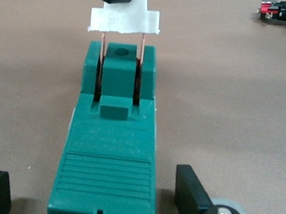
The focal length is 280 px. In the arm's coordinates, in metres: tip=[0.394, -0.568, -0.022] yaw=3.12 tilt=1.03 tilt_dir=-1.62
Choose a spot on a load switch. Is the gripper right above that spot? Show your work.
Load switch: at (108, 145)
Where the gripper would land: (92, 181)
Gap right in the picture ~ 0.008 m
Gap up in the picture ~ -0.008 m (measured parallel to the ground, though from here the point appears above the landing spot)
Picture right, in the arm's axes = (cos(yaw), sin(yaw)) = (cos(3.12), sin(3.12)) = (-1.000, 0.022)
Picture up, in the arm's axes = (-sin(yaw), cos(yaw)) = (-0.022, -1.000)
Move = gap right * picture right + gap up * picture up = 0.008 * (-1.000, 0.022) + (-0.008) * (-0.022, -1.000) = (-0.008, 0.008) m
Goal = tip + move = (0.394, -0.568) + (-0.008, 0.008) = (0.386, -0.560) m
Distance to move = sqrt((-0.008)**2 + 0.008**2) = 0.011 m
Lined up (within 0.02 m)? 0.011 < 0.02, so yes
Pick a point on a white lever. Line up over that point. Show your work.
White lever: at (125, 17)
Where the gripper would land: (92, 181)
Gap right in the picture ~ 0.018 m
Gap up in the picture ~ 0.055 m
Picture right, in the arm's axes = (cos(yaw), sin(yaw)) = (cos(3.12), sin(3.12)) = (-1.000, 0.022)
Picture up, in the arm's axes = (-sin(yaw), cos(yaw)) = (-0.022, -1.000)
Move = gap right * picture right + gap up * picture up = 0.018 * (-1.000, 0.022) + 0.055 * (-0.022, -1.000) = (-0.019, -0.055) m
Goal = tip + move = (0.394, -0.568) + (-0.019, -0.055) = (0.375, -0.623) m
Distance to move = sqrt((-0.019)**2 + (-0.055)**2) = 0.058 m
Lined up already (within 0.02 m)? 0.058 >= 0.02, so no
